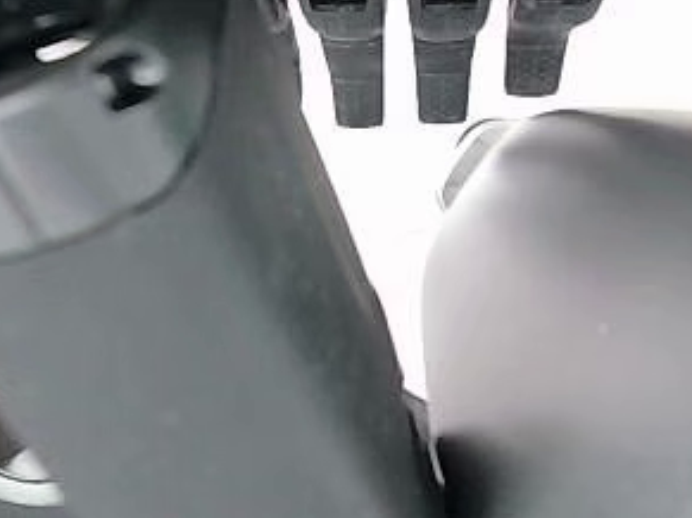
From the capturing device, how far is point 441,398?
9.9 centimetres

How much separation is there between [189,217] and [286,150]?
0.038 ft

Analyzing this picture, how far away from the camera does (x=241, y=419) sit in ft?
0.22

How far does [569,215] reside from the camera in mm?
92

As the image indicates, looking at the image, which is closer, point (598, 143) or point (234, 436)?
point (234, 436)

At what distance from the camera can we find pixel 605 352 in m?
0.08

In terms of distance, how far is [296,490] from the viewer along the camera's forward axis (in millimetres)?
74

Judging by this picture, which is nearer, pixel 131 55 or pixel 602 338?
pixel 131 55

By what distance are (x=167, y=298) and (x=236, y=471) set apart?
0.02 m

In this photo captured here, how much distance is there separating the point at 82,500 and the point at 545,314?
0.178 feet

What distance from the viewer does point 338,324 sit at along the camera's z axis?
70 mm

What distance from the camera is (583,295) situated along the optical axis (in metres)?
0.08

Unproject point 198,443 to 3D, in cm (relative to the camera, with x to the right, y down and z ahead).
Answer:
(-1.4, 1.7, 6.8)

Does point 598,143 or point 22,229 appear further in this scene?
point 598,143

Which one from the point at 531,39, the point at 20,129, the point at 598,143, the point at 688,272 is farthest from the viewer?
the point at 531,39

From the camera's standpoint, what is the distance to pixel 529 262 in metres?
0.09

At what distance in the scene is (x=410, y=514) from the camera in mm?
83

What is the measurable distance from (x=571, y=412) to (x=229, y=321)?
1.50 inches

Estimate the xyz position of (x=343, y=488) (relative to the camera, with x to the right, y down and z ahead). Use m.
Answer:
(0.000, 0.023, 0.075)

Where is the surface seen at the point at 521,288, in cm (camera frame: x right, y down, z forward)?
(2.3, 0.4, 9.2)

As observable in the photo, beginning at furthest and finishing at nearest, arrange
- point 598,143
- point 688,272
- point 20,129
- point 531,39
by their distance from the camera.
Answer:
point 531,39, point 598,143, point 688,272, point 20,129

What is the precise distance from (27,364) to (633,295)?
59mm
